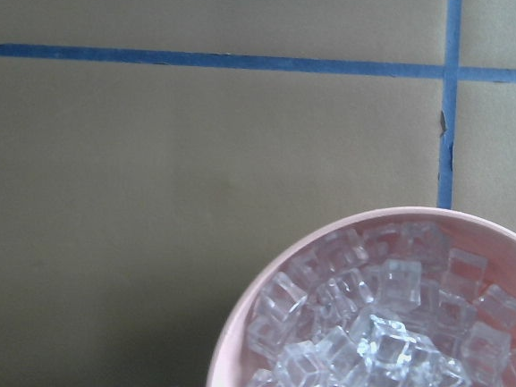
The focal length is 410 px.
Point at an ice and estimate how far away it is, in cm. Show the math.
Position in the image: (497, 304)
Endpoints: (490, 318), (509, 294)
Span in pixels = sqrt((509 - 490)^2 + (318 - 294)^2) = 31 px
True span ≈ 1.9 cm
Depth = focal length * true span / span in pixels = 410 * 1.9 / 31 = 25.1 cm
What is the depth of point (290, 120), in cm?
30.4
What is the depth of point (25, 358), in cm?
29.9
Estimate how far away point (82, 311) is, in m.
0.300
